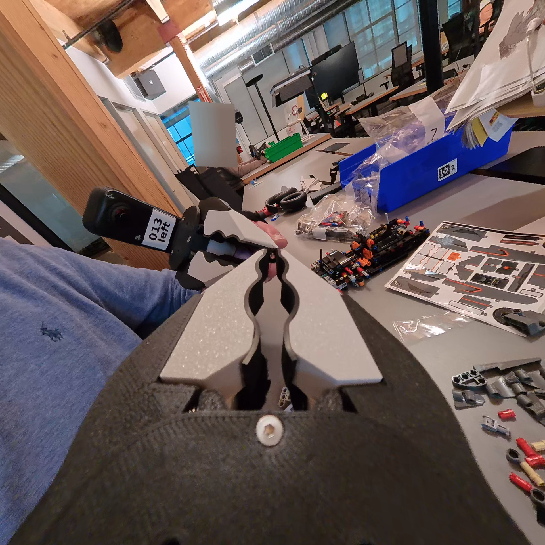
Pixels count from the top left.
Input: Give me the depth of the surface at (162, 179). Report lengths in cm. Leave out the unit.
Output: 420.1
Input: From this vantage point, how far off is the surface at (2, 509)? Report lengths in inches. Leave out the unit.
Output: 6.8
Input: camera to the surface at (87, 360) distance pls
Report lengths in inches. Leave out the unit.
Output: 10.7
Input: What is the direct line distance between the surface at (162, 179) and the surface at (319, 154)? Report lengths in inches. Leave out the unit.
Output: 146.8
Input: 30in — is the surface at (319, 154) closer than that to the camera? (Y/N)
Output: N
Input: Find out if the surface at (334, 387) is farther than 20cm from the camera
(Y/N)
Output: N
